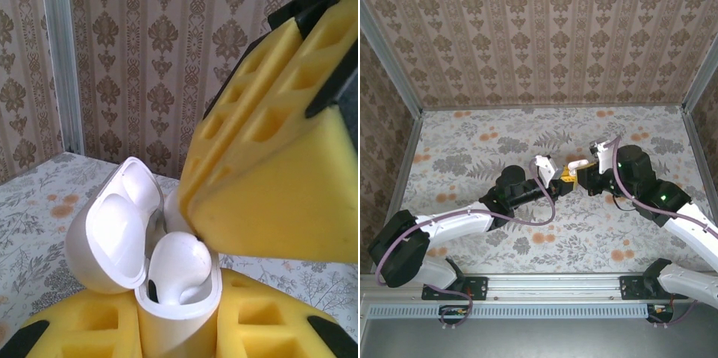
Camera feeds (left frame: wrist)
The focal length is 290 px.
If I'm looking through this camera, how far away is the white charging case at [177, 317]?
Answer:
6.1 centimeters
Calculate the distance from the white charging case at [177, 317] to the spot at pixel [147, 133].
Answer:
67.9 centimeters
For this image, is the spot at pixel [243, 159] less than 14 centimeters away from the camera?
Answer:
yes
